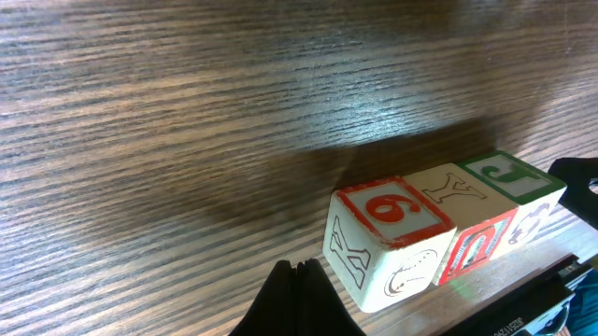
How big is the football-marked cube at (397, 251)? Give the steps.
Real span ~ 4.2 cm
Opposite edges: (353, 186), (422, 289)
Span in the image = sqrt((422 - 353)**2 + (289 - 186)**2) = 124 px
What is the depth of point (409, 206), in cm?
9.7
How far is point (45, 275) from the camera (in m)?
0.07
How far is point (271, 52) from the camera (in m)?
0.07
